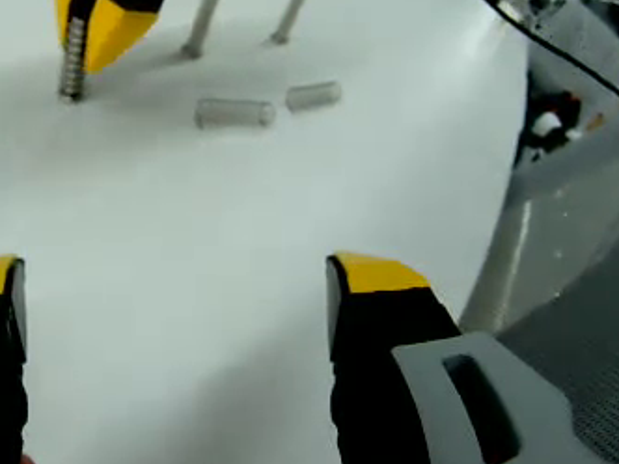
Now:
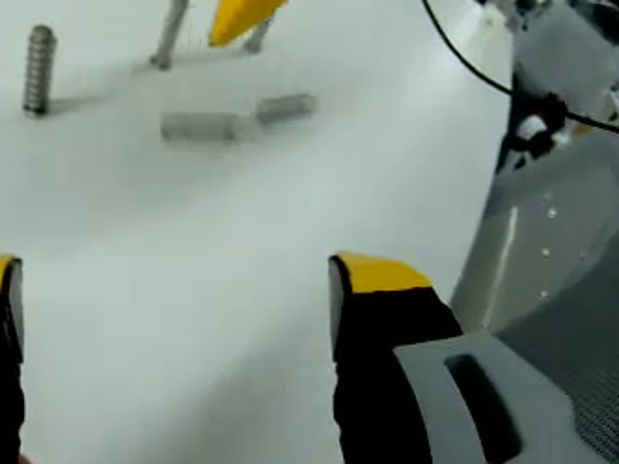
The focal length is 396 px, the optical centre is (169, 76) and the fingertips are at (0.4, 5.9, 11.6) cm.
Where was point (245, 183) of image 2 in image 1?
[270, 172]
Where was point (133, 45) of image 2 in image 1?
[164, 35]
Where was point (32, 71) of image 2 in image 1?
[71, 59]
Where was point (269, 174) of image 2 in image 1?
[299, 160]
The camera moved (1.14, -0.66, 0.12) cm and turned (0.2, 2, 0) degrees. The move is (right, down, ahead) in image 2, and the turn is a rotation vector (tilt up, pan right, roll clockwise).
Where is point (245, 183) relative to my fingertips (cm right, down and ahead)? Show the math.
Match in image 1: (270, 172)
Lens distortion: too large to triangulate
Depth ≈ 23.0 cm
Right of the camera ≈ 4.6 cm
Down from the camera ≈ 6.5 cm
From the fingertips = (right, down, depth) − fingertips = (4.6, 6.5, 23.0) − (0.4, 5.9, 11.6) = (4.2, 0.6, 11.4) cm
Between the fingers? no
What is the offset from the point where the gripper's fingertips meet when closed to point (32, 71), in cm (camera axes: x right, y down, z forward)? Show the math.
Match in image 1: (71, 59)
Lens distortion: too large to triangulate
Depth ≈ 20.8 cm
Right of the camera ≈ -7.5 cm
Down from the camera ≈ -0.3 cm
From the fingertips = (right, down, depth) − fingertips = (-7.5, -0.3, 20.8) − (0.4, 5.9, 11.6) = (-7.9, -6.2, 9.2) cm
Between the fingers? no
